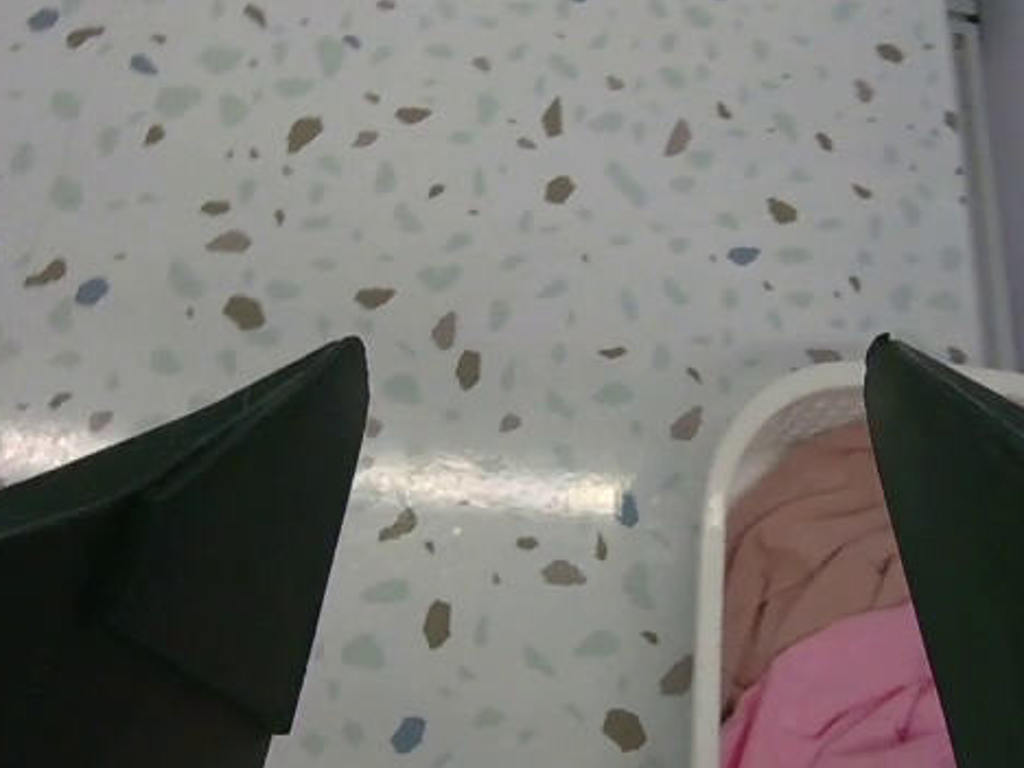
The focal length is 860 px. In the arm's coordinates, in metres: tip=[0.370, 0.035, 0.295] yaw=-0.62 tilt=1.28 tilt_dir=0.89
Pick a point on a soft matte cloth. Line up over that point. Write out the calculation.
Soft matte cloth: pixel (810, 541)
Where the gripper would land: (498, 526)
Offset right in the image: about 0.140 m
Offset up in the image: about -0.008 m
Image right, in the arm's axes = (cos(yaw), sin(yaw)) = (cos(-0.62), sin(-0.62)) = (0.814, -0.581)
Image up, in the arm's axes = (-sin(yaw), cos(yaw)) = (0.581, 0.814)
Move = offset right * image right + offset up * image up = 0.140 * (0.814, -0.581) + (-0.008) * (0.581, 0.814) = (0.109, -0.088) m
New position = tip + move = (0.370, 0.035) + (0.109, -0.088) = (0.479, -0.053) m
Length of the move = sqrt(0.109^2 + (-0.088)^2) = 0.140 m
Lined up before the move (within 0.02 m)? 0.140 >= 0.02, so no
